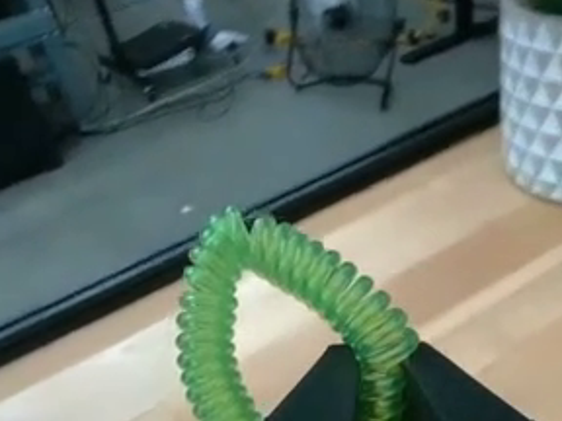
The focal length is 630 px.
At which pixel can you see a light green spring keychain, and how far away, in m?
[252,326], 0.387 m

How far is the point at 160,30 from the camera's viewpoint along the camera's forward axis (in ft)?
10.723

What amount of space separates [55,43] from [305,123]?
1189 millimetres

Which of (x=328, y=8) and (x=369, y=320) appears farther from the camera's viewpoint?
(x=328, y=8)

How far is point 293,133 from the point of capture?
2.558 m

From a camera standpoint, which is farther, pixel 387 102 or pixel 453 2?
pixel 453 2

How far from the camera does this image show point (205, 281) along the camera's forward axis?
11.6 cm

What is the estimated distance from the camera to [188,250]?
0.452m

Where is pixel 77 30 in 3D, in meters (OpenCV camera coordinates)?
(-1.067, -0.939, 3.423)

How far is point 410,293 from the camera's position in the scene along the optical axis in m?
0.385

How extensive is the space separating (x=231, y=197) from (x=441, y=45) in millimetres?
1402

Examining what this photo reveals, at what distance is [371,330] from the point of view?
0.100 m

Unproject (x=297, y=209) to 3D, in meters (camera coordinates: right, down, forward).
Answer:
(0.013, 0.000, 0.485)

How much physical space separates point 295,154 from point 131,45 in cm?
129.3

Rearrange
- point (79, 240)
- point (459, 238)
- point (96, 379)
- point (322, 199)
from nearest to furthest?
point (96, 379) → point (459, 238) → point (322, 199) → point (79, 240)

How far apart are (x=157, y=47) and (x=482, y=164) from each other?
9.442 feet

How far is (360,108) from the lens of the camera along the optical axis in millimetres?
2642

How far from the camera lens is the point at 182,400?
345mm
